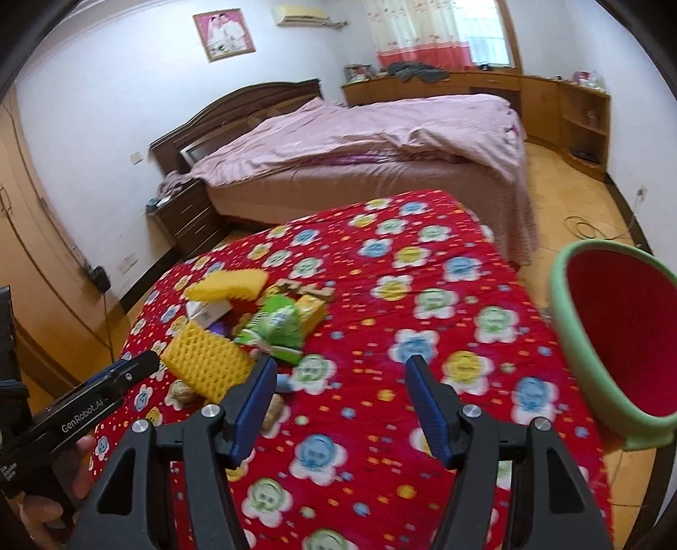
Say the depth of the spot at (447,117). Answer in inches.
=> 37.9
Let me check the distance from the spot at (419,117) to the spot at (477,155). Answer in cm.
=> 68.8
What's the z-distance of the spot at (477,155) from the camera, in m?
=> 0.595
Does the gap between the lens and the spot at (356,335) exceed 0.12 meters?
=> yes
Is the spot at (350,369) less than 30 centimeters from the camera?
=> yes
